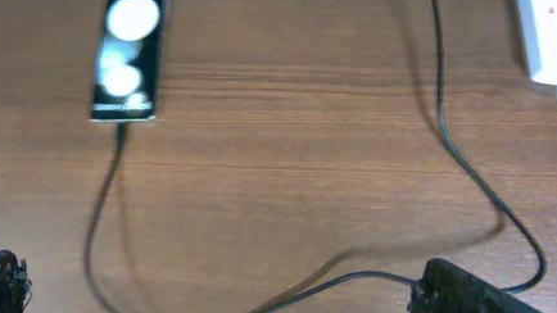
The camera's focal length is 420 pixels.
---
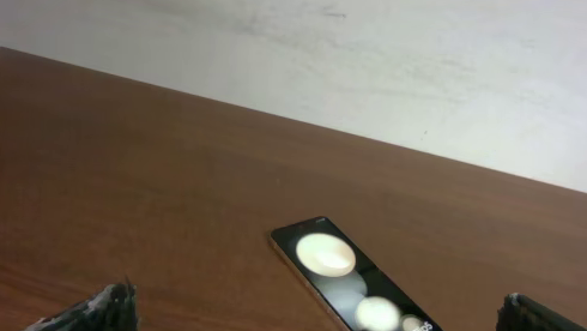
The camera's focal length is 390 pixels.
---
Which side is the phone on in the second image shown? right
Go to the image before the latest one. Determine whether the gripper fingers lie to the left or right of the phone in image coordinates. right
